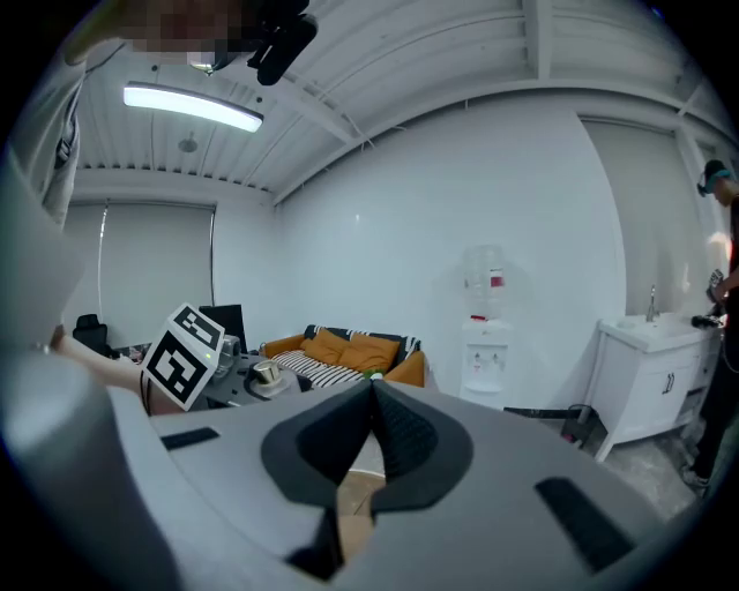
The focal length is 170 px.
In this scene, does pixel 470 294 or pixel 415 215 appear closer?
pixel 470 294

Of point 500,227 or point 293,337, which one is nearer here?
point 500,227

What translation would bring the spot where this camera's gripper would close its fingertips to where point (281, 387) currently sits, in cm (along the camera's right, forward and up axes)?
(-10.6, 8.2, -6.2)

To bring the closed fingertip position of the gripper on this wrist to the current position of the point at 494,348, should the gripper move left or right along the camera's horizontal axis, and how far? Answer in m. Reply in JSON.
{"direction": "right", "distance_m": 0.754}

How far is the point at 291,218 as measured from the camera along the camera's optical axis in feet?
8.754

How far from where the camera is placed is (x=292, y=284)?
272.0cm

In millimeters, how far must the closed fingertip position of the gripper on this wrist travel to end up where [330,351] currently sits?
1851

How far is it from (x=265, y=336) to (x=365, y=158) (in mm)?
3063

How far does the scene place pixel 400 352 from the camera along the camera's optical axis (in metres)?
1.548

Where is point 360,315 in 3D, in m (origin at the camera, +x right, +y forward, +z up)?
(-0.120, 1.930, -0.232)

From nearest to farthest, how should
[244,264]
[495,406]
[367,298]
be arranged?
1. [495,406]
2. [367,298]
3. [244,264]

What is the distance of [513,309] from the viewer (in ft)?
3.546

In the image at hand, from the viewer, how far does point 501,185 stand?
103.2 centimetres

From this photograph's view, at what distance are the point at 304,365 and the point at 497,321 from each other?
1776 mm

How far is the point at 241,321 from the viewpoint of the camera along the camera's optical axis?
60.66 inches

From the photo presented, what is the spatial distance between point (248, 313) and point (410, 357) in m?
2.597

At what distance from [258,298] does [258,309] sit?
195mm

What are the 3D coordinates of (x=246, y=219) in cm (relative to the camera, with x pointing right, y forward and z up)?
(-212.8, 247.0, 127.9)

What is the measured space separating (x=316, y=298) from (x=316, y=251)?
2.150ft

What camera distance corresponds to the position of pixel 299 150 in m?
1.838

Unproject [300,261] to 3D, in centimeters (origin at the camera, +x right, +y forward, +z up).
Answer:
(-108.7, 254.9, 51.5)

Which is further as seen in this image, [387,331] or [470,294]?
[387,331]

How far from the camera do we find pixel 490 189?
42.94 inches

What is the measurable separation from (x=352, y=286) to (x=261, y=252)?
195.0 cm

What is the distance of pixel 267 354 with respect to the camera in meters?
1.942

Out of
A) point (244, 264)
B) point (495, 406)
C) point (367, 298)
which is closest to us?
point (495, 406)

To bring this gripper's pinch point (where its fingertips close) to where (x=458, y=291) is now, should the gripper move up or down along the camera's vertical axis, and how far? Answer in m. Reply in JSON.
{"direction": "up", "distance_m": 0.081}
